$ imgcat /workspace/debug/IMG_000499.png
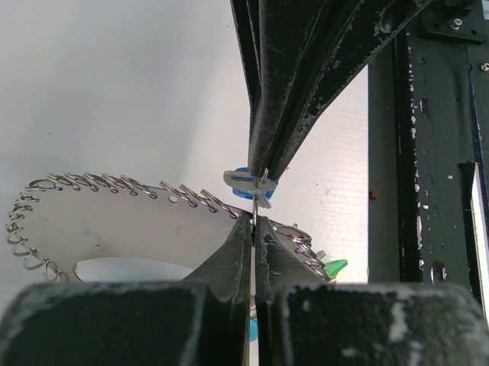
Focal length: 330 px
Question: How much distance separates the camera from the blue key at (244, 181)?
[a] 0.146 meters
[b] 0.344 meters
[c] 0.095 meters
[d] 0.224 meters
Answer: a

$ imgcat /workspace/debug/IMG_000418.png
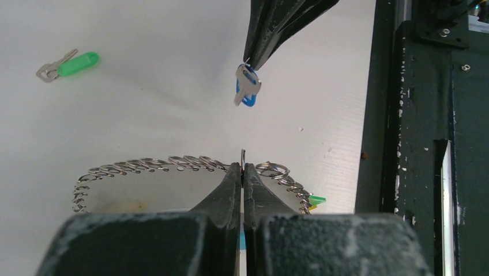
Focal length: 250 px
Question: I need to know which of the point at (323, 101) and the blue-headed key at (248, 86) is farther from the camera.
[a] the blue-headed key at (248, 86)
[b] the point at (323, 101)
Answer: b

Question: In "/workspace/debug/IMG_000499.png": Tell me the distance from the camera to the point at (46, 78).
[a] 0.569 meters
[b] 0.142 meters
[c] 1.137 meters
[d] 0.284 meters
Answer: d

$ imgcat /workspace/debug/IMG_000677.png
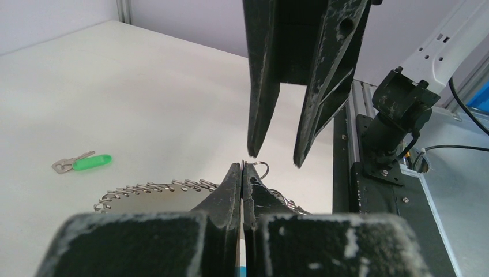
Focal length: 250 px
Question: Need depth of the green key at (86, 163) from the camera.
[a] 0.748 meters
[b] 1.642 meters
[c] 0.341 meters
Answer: c

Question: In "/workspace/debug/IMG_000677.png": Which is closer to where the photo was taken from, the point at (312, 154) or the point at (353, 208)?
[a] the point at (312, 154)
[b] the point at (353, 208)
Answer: b

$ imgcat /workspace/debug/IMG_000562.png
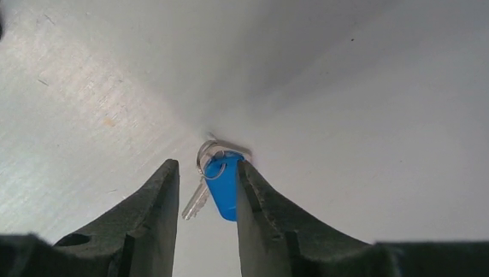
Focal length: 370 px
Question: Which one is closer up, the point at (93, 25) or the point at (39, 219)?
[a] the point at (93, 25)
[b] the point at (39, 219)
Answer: a

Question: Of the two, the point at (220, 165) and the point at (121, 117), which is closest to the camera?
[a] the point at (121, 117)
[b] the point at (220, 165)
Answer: a

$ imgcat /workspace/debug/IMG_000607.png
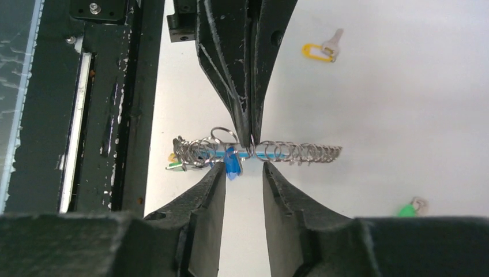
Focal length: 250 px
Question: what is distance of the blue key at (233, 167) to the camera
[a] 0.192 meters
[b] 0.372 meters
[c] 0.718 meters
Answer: a

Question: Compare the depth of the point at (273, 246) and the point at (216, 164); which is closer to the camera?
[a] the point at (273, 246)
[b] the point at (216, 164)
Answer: a

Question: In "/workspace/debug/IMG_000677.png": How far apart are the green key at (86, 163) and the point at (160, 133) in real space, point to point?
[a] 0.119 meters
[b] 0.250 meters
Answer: a

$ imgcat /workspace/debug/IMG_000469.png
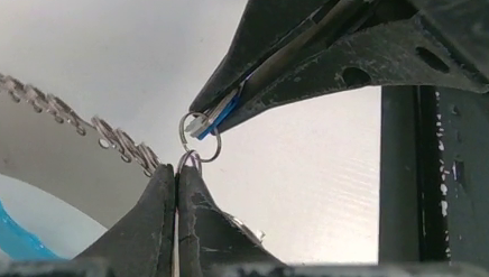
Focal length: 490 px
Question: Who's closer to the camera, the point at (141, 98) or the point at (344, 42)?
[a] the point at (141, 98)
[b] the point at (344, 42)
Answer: b

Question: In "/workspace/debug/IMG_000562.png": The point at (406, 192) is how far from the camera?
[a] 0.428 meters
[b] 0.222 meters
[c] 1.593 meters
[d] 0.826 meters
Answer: b

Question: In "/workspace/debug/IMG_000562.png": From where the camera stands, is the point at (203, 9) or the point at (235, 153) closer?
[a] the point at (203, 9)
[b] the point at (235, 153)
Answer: a

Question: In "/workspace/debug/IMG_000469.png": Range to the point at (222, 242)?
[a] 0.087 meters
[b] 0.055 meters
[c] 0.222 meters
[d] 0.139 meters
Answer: a

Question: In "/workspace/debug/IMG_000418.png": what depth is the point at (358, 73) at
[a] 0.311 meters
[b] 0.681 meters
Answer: a

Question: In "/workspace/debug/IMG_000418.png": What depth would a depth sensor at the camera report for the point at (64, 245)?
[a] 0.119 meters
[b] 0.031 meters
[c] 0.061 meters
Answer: b

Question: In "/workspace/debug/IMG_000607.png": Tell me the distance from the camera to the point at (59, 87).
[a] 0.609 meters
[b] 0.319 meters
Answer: b

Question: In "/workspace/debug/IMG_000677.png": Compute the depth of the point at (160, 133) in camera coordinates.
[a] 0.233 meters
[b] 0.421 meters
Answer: b

